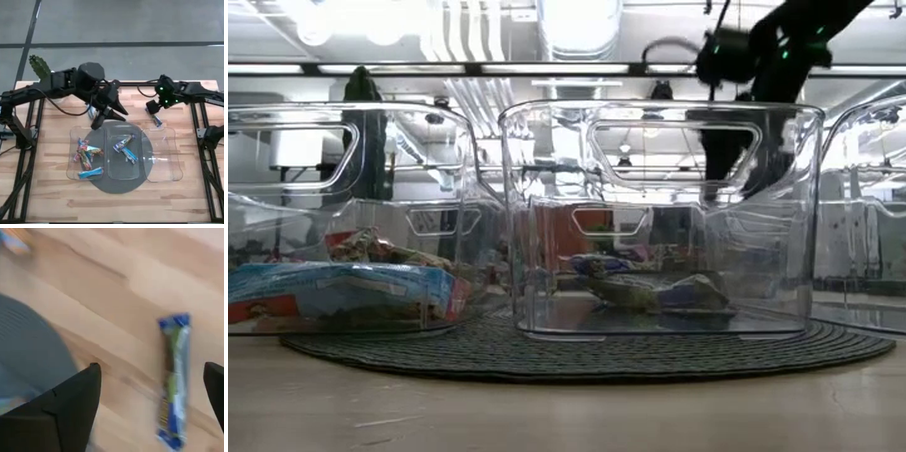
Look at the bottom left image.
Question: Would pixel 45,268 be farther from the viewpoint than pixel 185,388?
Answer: yes

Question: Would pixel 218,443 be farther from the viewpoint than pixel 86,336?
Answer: no

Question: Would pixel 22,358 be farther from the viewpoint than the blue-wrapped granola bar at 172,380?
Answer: yes

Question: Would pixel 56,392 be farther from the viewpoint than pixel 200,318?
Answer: no

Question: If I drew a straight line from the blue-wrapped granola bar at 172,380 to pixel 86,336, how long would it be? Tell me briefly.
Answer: Between the blue-wrapped granola bar at 172,380 and pixel 86,336, the distance is 4.6 inches.

